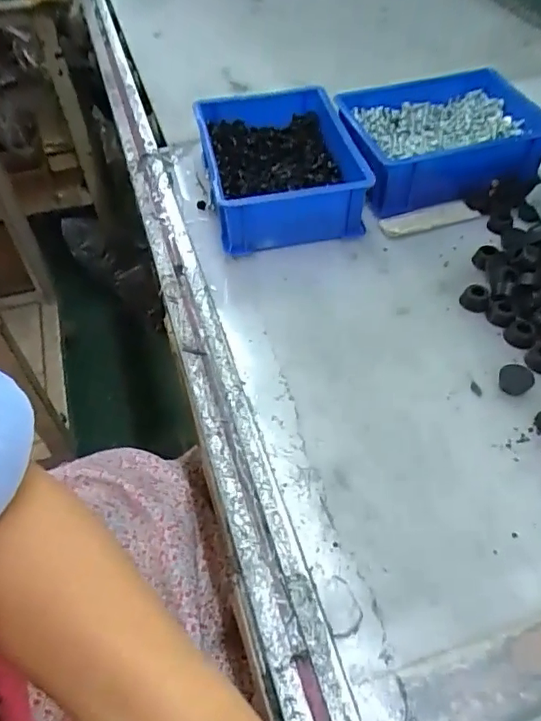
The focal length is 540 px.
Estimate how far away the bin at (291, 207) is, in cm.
56.9
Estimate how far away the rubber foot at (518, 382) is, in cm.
42.2
